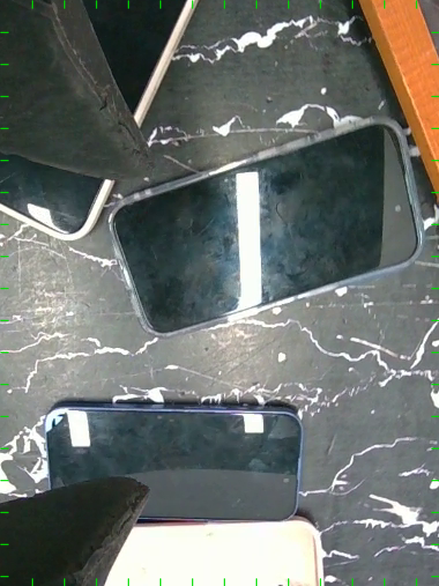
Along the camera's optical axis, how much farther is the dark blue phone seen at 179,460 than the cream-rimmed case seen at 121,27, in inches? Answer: 2.0 inches.
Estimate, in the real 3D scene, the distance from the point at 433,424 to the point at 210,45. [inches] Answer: 9.3 inches.
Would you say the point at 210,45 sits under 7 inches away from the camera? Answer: No.
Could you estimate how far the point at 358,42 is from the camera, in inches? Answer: 9.8 inches.
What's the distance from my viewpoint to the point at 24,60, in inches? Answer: 3.4 inches.
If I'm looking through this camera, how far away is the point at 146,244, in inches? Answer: 10.0 inches.
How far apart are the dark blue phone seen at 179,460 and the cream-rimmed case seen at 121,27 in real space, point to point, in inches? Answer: 8.8 inches.
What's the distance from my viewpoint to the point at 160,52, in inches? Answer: 9.2 inches.
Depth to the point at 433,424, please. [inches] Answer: 11.4 inches.
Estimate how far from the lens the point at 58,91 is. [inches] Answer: 3.9 inches.
